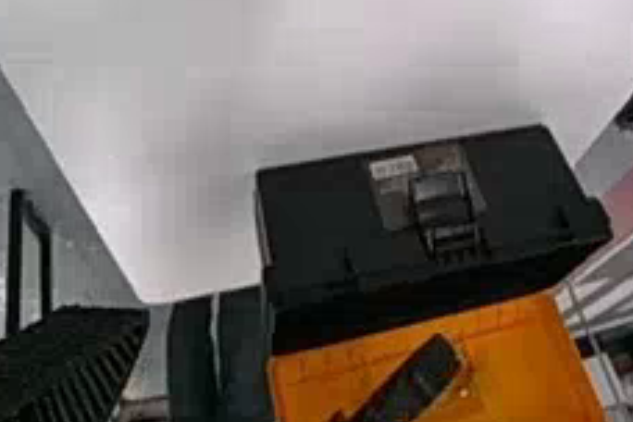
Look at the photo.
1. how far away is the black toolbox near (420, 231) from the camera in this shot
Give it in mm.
570mm
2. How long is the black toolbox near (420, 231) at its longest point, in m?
0.342m
